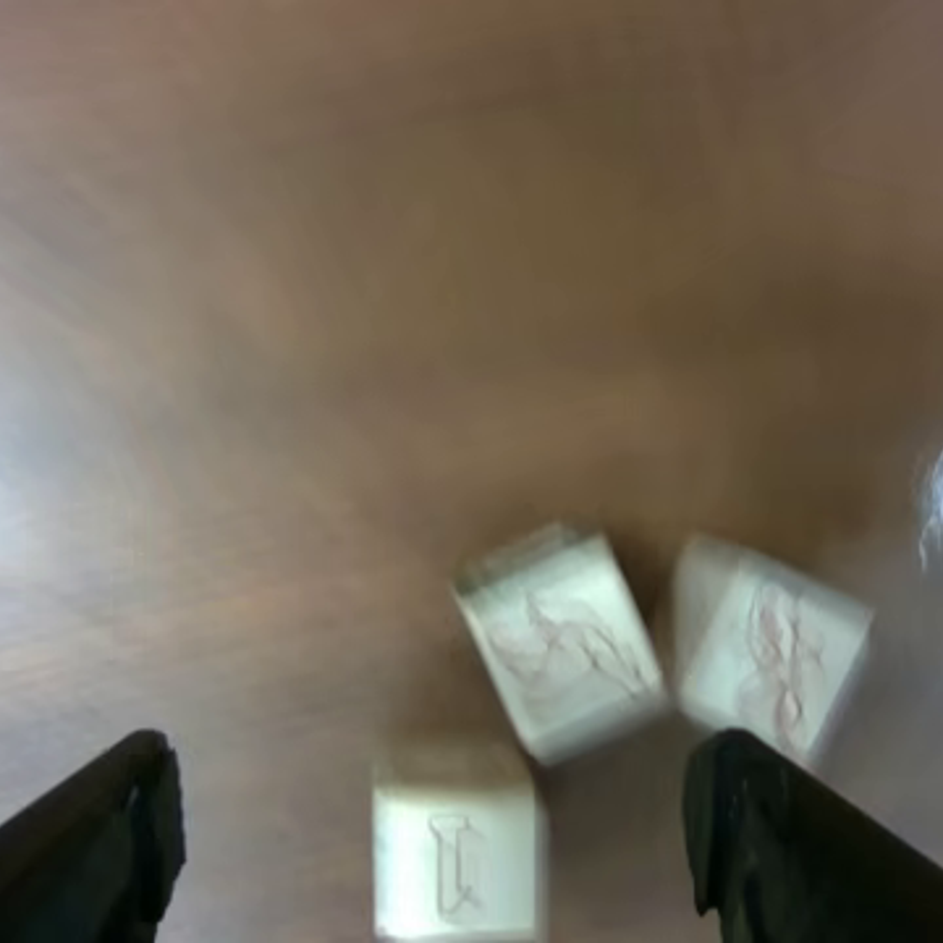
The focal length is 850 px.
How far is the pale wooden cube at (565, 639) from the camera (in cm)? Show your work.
Actual size ≈ 3.0 cm
Edge pixels: (492, 672), (635, 608)
Size in the image = sqrt((635 - 492)^2 + (672 - 608)^2) = 157 px
Distance = focal length * actual size / size in the image = 850 * 3.0 / 157 = 16.2 cm
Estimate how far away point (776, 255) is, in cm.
19.6
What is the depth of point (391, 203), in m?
0.188
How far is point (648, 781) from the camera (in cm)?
19.6
